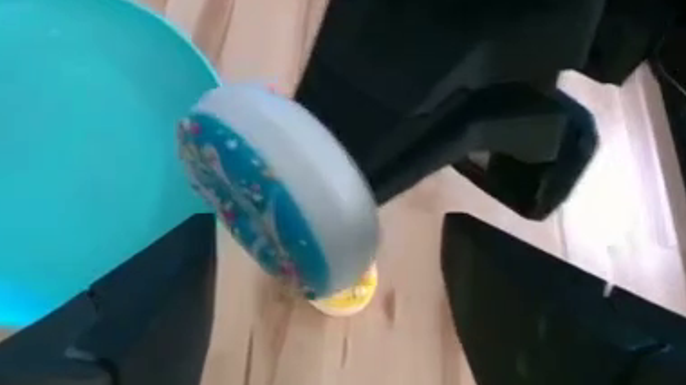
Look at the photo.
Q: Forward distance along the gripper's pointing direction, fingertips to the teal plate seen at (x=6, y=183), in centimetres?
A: 18.4 centimetres
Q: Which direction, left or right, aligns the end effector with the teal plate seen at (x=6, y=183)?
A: left
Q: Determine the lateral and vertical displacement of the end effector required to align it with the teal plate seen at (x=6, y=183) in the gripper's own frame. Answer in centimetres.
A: left 15.7 centimetres, then down 6.8 centimetres
